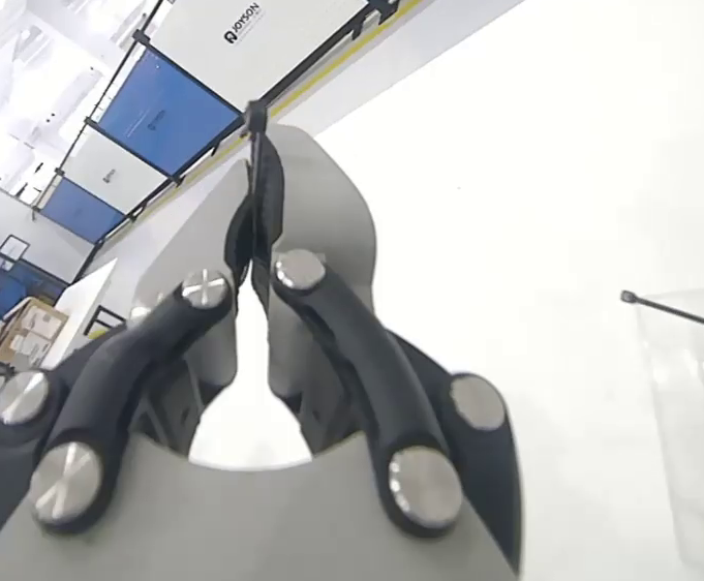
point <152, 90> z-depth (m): 3.09
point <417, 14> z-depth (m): 2.08
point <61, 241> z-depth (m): 4.82
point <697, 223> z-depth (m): 0.27
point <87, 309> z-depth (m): 1.55
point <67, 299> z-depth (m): 1.88
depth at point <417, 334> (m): 0.37
